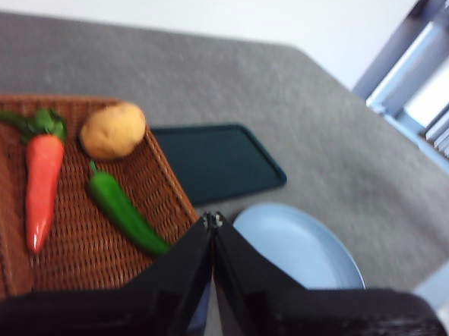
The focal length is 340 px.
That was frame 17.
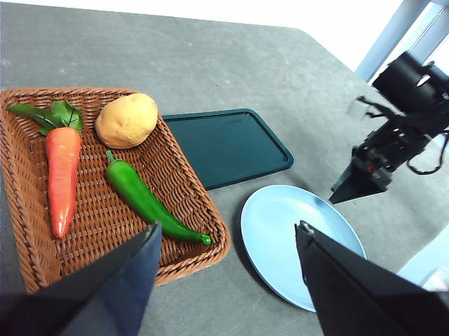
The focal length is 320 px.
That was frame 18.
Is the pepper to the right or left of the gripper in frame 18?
left

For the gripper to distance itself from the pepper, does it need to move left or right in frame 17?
right

